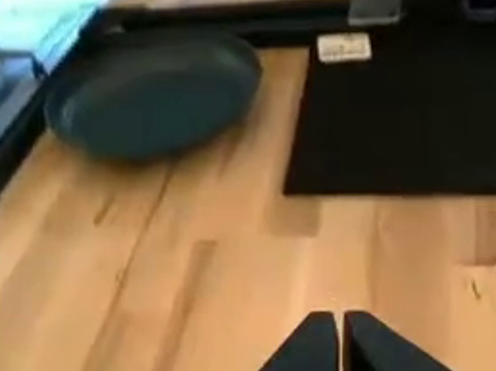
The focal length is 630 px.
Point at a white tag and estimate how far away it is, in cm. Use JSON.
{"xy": [341, 47], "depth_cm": 63.2}
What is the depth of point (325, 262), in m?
0.40
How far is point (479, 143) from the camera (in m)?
0.49
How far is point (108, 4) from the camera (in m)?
0.78
